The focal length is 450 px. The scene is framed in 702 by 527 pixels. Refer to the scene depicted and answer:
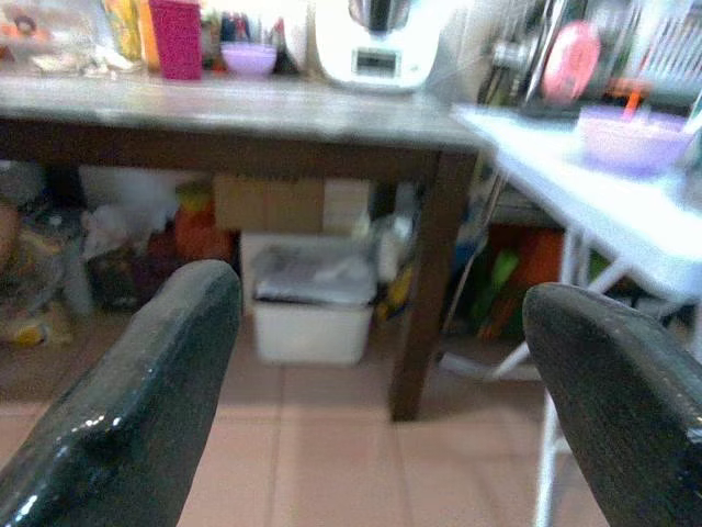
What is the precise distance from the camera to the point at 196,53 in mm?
931

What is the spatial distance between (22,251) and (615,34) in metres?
1.531

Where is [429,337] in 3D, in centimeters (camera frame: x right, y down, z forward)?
(15.9, 16.1, 96.2)

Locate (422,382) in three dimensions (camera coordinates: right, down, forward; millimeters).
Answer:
(155, 276, 1029)

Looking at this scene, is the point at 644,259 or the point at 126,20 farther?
the point at 126,20

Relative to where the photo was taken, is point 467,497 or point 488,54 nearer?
point 467,497

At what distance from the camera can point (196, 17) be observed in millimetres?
897

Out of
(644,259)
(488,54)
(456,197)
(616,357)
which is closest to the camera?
(616,357)

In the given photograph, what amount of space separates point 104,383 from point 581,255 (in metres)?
0.960

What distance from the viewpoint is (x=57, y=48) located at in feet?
3.313

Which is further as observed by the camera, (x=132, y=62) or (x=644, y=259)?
(x=132, y=62)

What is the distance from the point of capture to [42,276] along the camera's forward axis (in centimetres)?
115.8

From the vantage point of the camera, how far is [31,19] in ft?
3.693

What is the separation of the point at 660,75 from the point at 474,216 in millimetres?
523

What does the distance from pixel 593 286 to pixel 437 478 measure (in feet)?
1.731

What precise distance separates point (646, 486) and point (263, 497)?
979mm

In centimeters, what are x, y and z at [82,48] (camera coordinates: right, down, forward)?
(-66.1, -51.8, 107.3)

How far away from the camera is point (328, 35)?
1.032 meters

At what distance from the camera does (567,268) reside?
88.9cm

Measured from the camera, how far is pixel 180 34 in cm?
90.1

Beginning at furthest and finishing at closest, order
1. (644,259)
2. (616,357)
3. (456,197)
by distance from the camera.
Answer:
(456,197)
(644,259)
(616,357)

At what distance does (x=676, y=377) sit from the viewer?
63mm

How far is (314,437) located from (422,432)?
0.851ft
